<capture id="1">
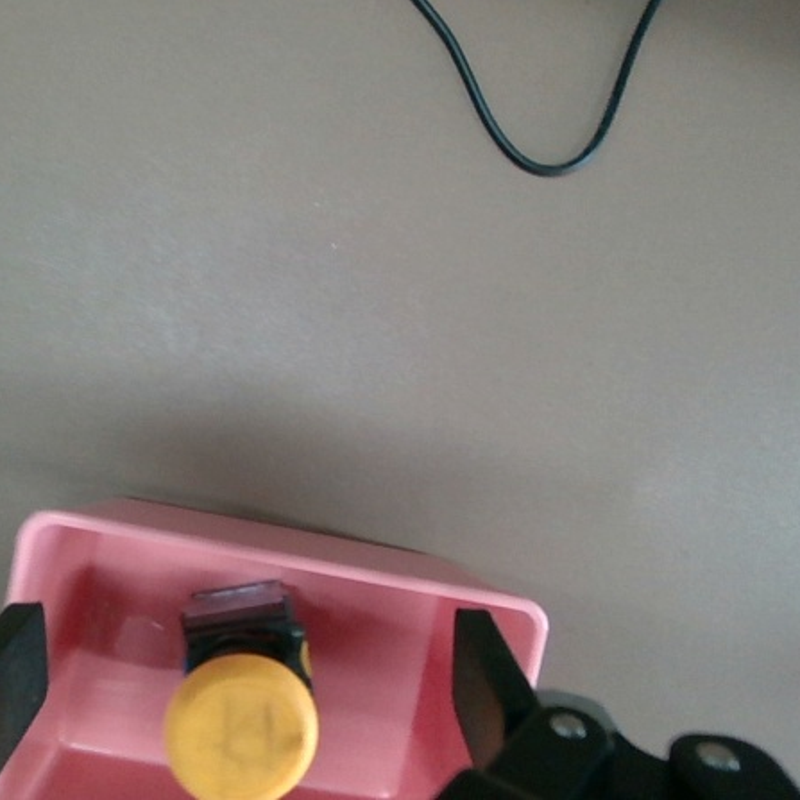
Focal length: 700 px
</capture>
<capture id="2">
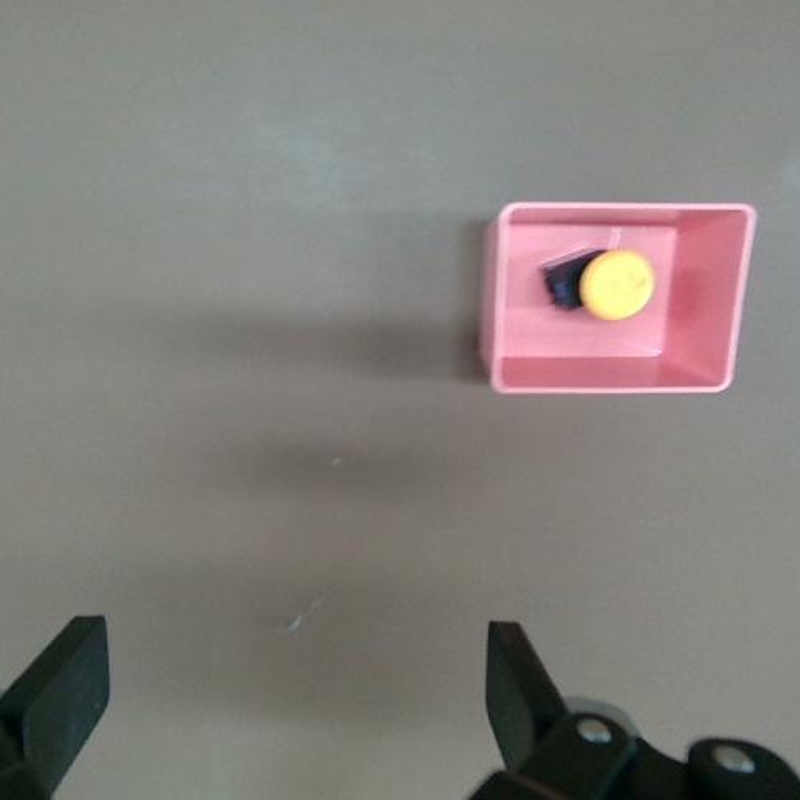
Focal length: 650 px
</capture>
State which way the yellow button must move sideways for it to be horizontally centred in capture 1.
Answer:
right
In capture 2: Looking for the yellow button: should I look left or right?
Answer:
right
